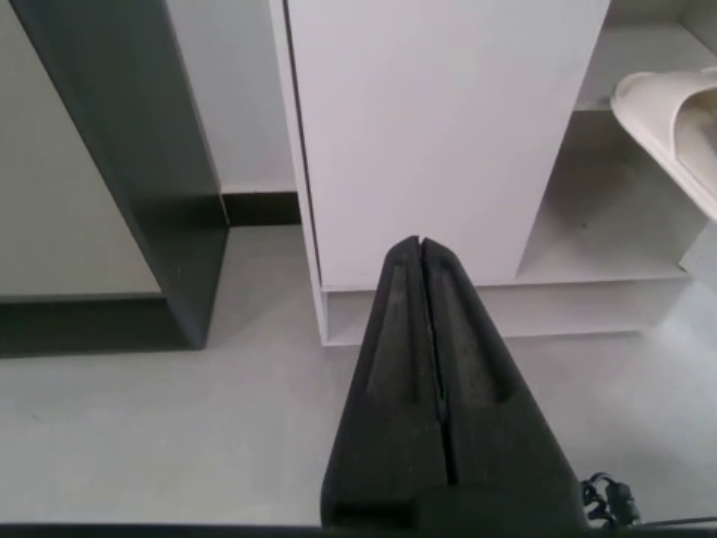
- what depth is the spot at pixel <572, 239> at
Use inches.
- 22.8in
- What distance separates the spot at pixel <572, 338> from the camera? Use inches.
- 25.1in
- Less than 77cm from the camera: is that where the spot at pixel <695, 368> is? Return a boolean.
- true
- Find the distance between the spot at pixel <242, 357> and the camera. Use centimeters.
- 62.2cm
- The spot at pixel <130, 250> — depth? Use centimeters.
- 48.2cm
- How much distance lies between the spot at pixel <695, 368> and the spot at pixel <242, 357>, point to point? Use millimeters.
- 582mm
